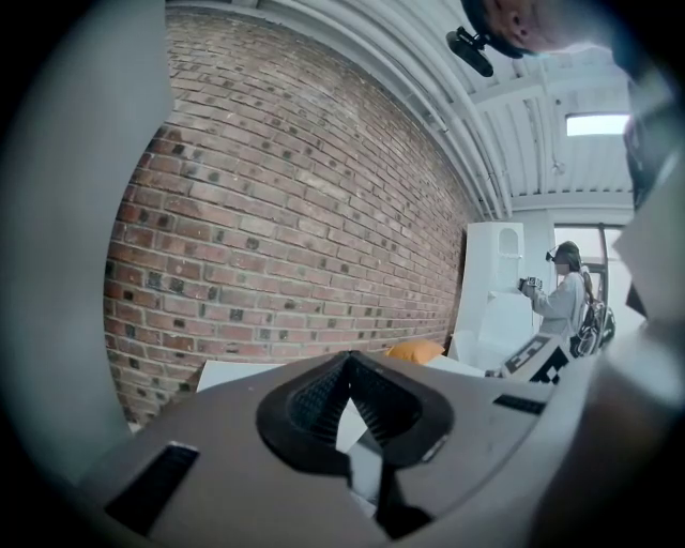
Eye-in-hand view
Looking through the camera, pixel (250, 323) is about 481 millimetres away.
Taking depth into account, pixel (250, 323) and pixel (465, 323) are 1620 millimetres apart.
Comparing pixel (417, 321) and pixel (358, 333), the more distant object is pixel (417, 321).
